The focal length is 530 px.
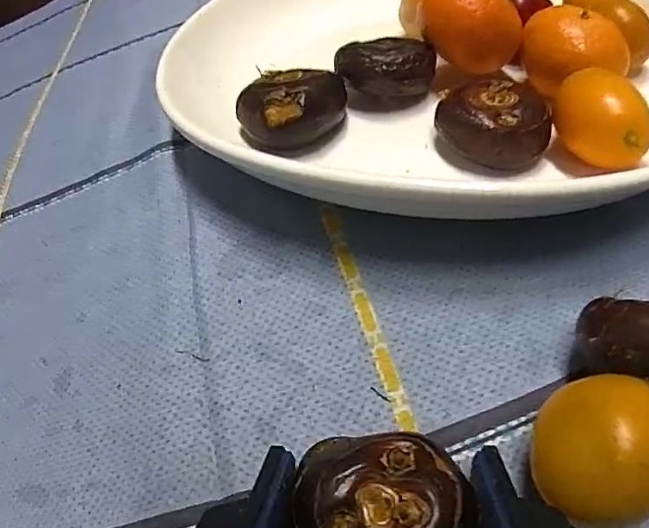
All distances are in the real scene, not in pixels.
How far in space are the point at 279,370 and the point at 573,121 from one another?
12.4cm

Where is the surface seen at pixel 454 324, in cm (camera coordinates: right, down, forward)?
(3.8, 1.7, 15.1)

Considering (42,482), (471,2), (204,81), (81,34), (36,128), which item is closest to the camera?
(42,482)

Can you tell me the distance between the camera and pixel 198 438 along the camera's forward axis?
0.141m

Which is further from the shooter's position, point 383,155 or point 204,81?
point 204,81

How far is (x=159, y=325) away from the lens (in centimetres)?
16.9

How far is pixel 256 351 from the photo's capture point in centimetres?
15.6

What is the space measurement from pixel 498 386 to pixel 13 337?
6.88 inches

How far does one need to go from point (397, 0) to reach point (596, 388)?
26.4cm

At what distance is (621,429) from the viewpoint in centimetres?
9.1

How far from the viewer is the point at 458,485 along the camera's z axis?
9.9cm

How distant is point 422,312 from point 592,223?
2.81 inches

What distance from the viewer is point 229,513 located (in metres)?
0.092

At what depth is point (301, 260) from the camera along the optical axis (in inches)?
6.92

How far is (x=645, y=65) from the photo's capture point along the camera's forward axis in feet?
0.715

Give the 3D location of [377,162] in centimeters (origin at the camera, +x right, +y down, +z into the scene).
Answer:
(1.9, -3.7, 19.1)

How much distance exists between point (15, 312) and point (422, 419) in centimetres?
16.3

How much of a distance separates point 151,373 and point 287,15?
21.3 cm

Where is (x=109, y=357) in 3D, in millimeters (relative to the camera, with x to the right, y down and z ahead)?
(-72, 29, 165)

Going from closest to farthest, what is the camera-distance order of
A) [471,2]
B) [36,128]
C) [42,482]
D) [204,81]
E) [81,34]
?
1. [42,482]
2. [471,2]
3. [204,81]
4. [36,128]
5. [81,34]

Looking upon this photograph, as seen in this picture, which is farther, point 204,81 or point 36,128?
point 36,128

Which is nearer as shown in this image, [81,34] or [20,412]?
[20,412]

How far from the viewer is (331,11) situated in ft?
0.930
